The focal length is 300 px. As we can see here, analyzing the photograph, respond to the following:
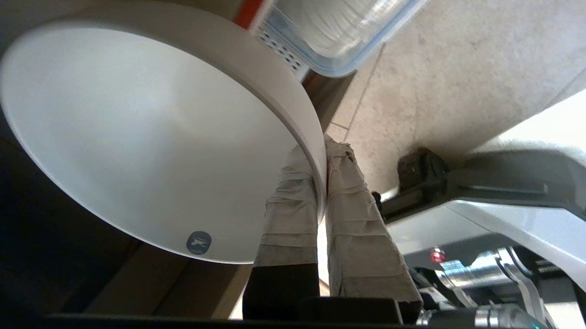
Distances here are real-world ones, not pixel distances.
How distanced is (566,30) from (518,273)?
442mm

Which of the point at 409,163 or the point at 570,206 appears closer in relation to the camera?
the point at 570,206

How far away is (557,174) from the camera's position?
0.629 metres

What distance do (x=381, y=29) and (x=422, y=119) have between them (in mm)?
427

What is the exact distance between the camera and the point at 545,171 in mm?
644

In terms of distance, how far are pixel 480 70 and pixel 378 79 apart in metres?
0.202

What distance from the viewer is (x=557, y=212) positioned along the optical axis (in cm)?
44.5

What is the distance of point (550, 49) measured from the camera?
1.696 ft

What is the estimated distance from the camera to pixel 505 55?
550 millimetres

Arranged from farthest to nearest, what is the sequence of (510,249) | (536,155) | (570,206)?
(536,155), (510,249), (570,206)

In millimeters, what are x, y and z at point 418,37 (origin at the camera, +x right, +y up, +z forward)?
(250, 258, 589)

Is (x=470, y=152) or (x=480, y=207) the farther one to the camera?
(x=470, y=152)

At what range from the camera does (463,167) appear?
0.727 m

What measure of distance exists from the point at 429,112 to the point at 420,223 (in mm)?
276

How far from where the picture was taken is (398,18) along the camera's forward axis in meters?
0.303

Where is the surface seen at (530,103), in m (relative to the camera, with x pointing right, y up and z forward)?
(0.473, 0.124, 0.582)

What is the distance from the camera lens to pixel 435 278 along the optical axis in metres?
0.657

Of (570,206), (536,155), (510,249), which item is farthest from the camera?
(536,155)

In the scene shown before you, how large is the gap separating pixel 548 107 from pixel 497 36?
18.1 cm

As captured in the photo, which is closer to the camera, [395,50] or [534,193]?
[534,193]

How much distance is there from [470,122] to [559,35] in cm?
20.9

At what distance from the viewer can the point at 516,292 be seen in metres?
0.601

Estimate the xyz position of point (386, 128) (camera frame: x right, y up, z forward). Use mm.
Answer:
(232, 94, 745)
